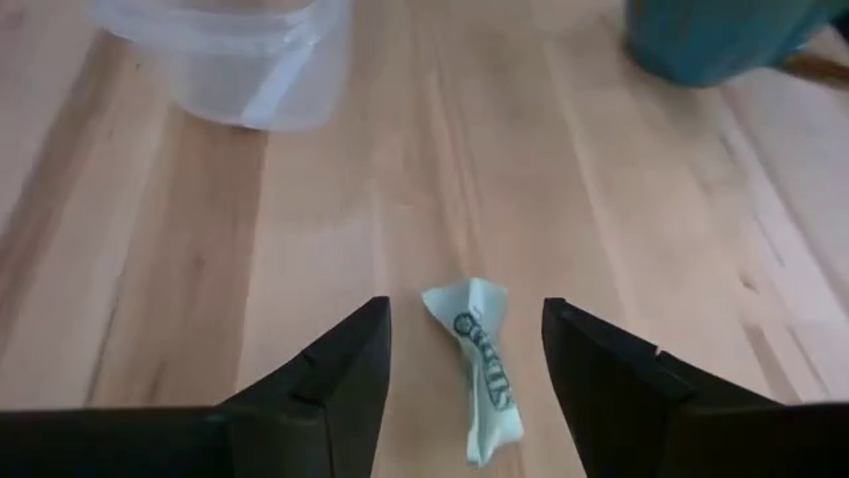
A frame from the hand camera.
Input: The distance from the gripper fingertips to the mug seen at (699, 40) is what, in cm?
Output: It's 17.1 centimeters.
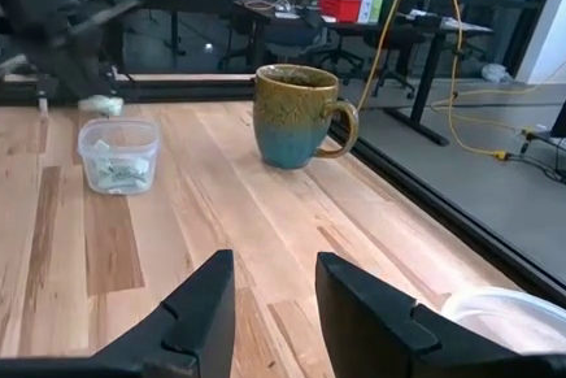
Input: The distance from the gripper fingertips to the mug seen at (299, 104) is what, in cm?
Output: It's 39.3 centimeters.
